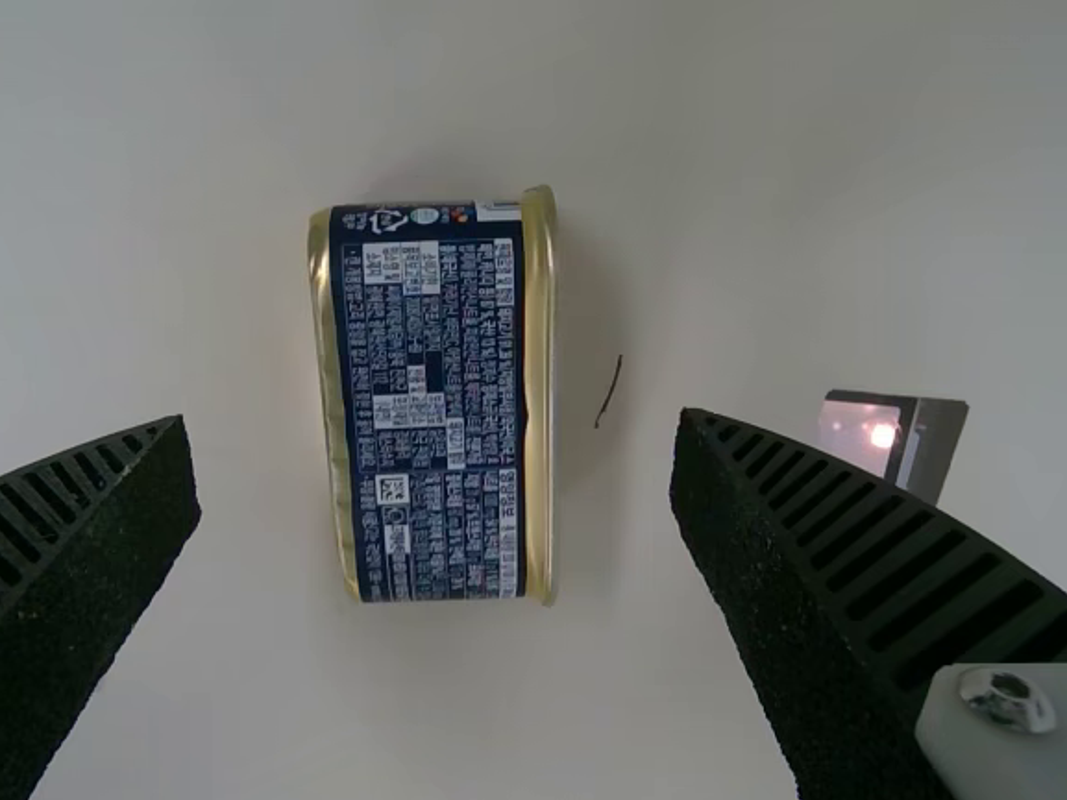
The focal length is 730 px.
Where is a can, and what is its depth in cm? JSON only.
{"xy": [433, 294], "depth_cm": 14.8}
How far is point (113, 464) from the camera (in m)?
0.11
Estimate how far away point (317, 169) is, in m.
0.19
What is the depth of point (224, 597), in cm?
22.0
